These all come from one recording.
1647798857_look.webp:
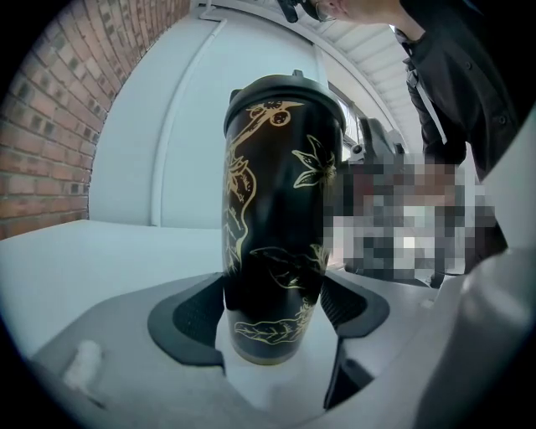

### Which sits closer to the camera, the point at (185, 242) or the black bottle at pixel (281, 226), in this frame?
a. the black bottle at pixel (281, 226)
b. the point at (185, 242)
a. the black bottle at pixel (281, 226)

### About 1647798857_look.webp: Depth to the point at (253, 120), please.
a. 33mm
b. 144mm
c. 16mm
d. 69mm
d. 69mm

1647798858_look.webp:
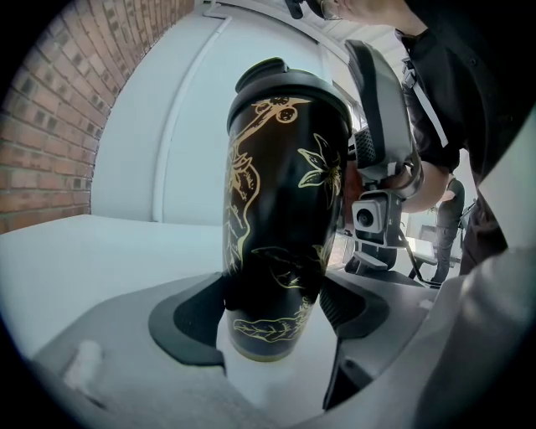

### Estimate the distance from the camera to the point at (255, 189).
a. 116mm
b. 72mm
b. 72mm

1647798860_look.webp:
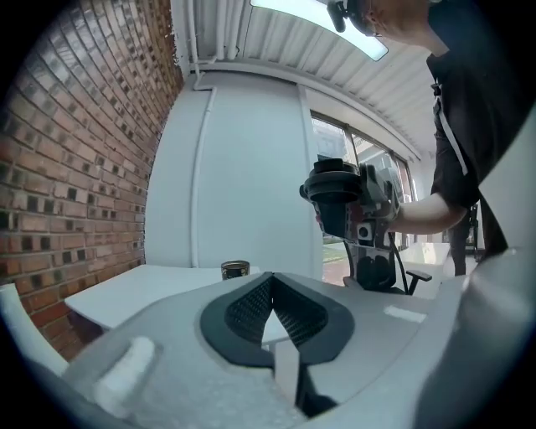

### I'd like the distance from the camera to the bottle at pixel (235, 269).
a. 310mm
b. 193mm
a. 310mm

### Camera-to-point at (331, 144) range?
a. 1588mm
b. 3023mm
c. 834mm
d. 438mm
a. 1588mm

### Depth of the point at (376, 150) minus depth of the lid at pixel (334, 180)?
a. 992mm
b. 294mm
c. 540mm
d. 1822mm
d. 1822mm

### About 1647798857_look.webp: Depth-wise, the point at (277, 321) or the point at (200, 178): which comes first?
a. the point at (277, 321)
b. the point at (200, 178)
a. the point at (277, 321)

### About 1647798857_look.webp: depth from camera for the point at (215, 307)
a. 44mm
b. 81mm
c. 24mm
b. 81mm

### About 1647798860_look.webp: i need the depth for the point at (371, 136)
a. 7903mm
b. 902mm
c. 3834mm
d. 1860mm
d. 1860mm

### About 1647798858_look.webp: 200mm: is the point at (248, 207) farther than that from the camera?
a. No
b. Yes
a. No

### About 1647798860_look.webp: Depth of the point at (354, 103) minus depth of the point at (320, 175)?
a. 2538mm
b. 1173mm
b. 1173mm

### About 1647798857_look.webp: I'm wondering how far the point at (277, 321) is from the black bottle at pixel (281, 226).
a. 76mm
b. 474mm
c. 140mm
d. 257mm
a. 76mm

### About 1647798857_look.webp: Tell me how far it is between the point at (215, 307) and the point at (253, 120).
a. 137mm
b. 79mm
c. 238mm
a. 137mm

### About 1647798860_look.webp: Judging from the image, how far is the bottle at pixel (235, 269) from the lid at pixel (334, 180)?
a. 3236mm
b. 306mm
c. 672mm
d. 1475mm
b. 306mm

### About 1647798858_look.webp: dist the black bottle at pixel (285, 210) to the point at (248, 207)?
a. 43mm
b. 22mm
b. 22mm

